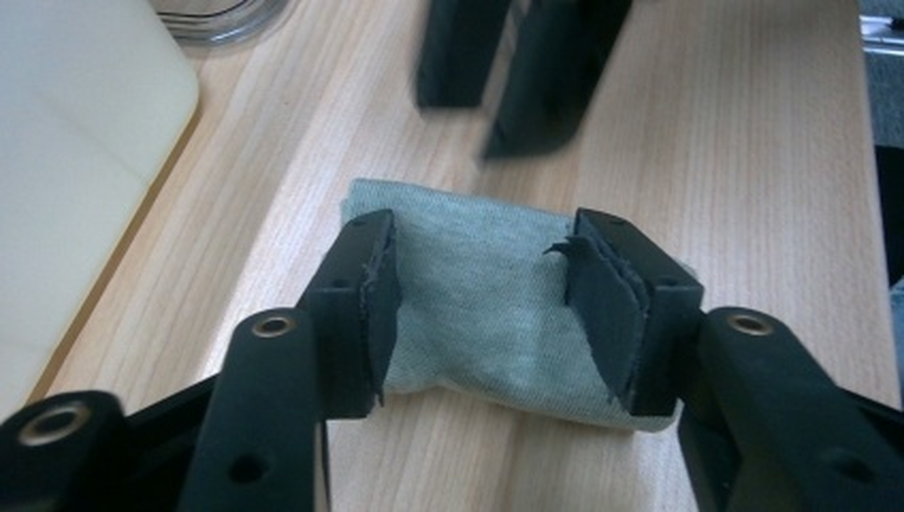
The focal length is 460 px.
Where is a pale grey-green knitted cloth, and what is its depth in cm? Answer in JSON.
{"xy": [491, 344], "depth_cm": 10.3}
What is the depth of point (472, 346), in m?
0.10
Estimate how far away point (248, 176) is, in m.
0.16
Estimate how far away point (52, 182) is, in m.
0.12
